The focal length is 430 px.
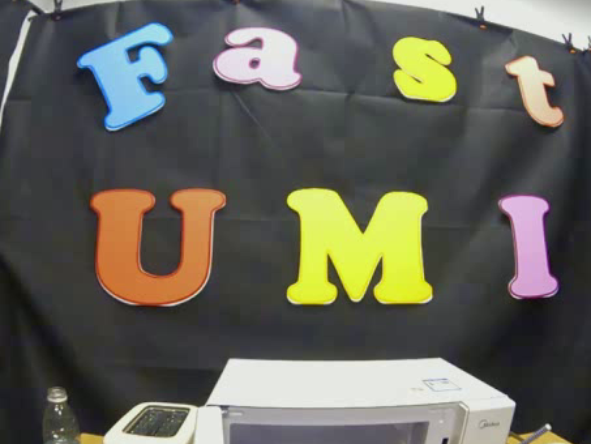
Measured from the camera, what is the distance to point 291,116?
1.003 metres

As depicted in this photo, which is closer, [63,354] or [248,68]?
[63,354]

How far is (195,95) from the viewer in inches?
38.98

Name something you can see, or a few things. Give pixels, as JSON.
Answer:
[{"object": "open microwave", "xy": [365, 439]}]

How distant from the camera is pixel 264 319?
87.5 cm

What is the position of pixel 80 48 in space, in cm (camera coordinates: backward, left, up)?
(-96.0, 56.5, 57.3)

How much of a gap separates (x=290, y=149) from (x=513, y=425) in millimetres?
965

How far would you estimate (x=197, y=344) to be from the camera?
84.0cm

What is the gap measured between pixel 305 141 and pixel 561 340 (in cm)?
87.4

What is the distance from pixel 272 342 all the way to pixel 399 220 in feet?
1.418

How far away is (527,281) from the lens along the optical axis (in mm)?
918

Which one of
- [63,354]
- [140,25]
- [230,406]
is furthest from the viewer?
[140,25]

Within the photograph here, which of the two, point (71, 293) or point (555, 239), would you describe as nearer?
point (71, 293)

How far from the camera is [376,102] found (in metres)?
1.034

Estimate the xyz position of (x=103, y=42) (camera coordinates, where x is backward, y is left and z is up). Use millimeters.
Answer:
(-982, 503, 593)

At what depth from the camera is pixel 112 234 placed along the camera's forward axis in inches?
33.95

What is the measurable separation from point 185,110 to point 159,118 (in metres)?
0.068

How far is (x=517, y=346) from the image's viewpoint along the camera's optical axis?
889 mm
